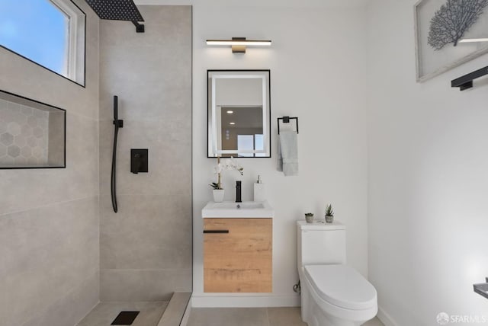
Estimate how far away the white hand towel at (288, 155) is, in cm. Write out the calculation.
Edge pixels: (287, 130), (289, 175)
Physical size ≈ 39.3 cm
Size in the image = sqrt((289 - 287)^2 + (175 - 130)^2) = 45 px
Focal length ≈ 240 px
Distance = focal length * physical size / size in the image = 240 * 39.3 / 45 = 209.6 cm
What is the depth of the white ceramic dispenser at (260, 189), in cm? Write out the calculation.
Edge pixels: (259, 174), (259, 201)
Physical size ≈ 23.3 cm
Size in the image = 201 - 174 = 27 px
Distance = focal length * physical size / size in the image = 240 * 23.3 / 27 = 207.1 cm
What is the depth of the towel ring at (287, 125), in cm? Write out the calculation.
Edge pixels: (277, 125), (298, 125)
Physical size ≈ 19.3 cm
Size in the image = 298 - 277 = 21 px
Distance = focal length * physical size / size in the image = 240 * 19.3 / 21 = 220.6 cm
